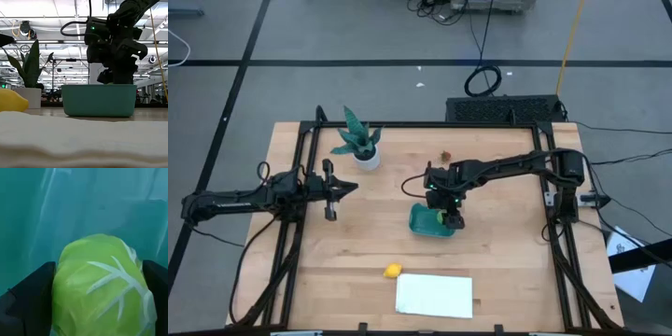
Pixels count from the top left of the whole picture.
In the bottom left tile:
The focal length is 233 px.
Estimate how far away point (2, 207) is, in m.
0.128
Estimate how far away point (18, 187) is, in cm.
13.4
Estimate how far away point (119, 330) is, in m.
0.074
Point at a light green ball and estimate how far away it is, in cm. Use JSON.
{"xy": [103, 293], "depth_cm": 7.6}
